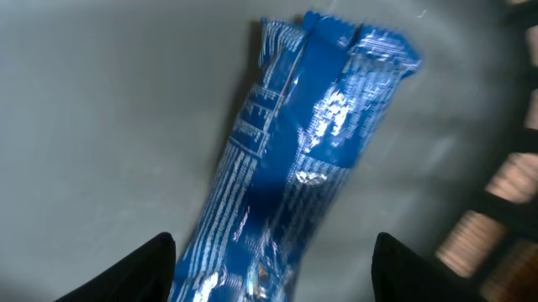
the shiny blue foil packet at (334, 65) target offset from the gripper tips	2.3 centimetres to the right, 5.8 centimetres up, 2.6 centimetres forward
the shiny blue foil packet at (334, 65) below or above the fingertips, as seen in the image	above
